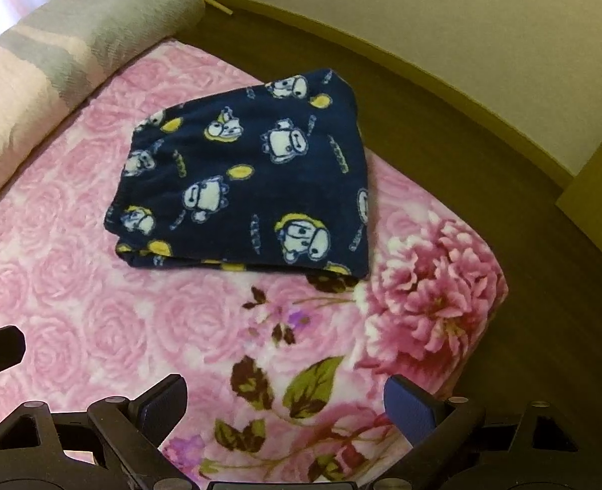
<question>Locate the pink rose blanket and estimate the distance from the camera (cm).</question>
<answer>(x=73, y=294), 46.0 cm</answer>
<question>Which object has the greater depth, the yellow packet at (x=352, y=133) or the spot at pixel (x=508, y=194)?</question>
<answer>I can't find the yellow packet in this picture.</answer>
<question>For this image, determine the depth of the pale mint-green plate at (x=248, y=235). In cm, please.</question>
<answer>I can't answer that: there isn't a pale mint-green plate in the photo.</answer>
